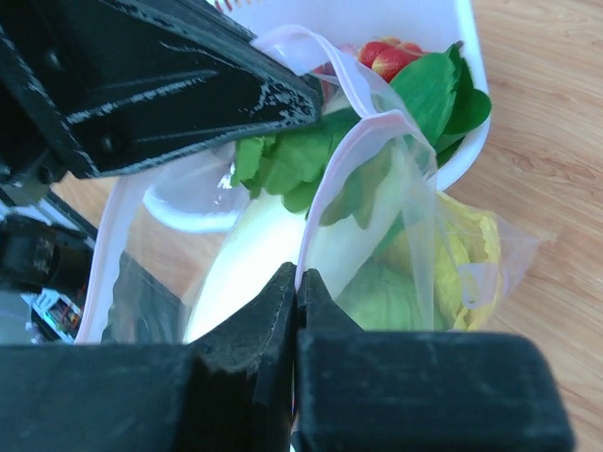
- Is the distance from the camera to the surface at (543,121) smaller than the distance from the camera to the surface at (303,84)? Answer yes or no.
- no
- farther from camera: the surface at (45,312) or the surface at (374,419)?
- the surface at (45,312)
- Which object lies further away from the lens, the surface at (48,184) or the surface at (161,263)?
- the surface at (161,263)
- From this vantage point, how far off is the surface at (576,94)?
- 45.0 cm
